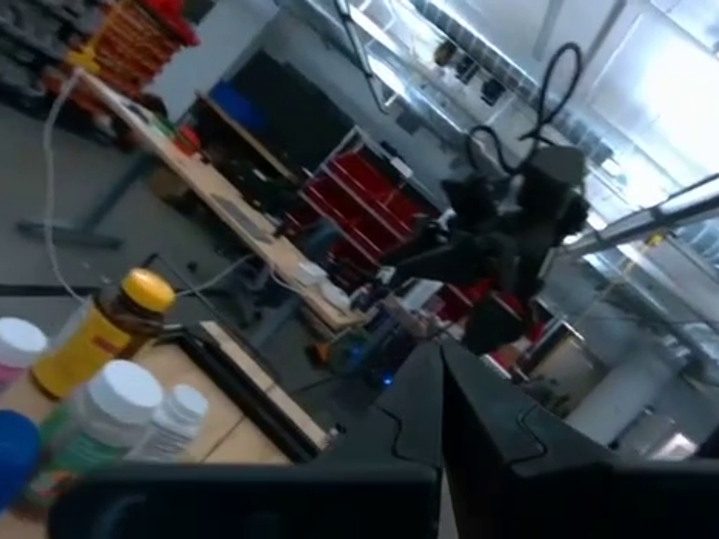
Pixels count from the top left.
Q1. Between the white cap @ <123, 387> and the image centre, which has the smaller pixel x-coordinate, the centre or the object?
1. the centre
2. the object
A1. 2

Q2. Which side should I shove the white cap @ <123, 387> from, right or left, so it slides out of the frame across the more distant side edge?
1. left
2. right
A2. 1

Q3. Poking the white bottle @ <174, 424> so it moves away from the image's vertical centre line: right or left side?
1. left
2. right
A3. 2

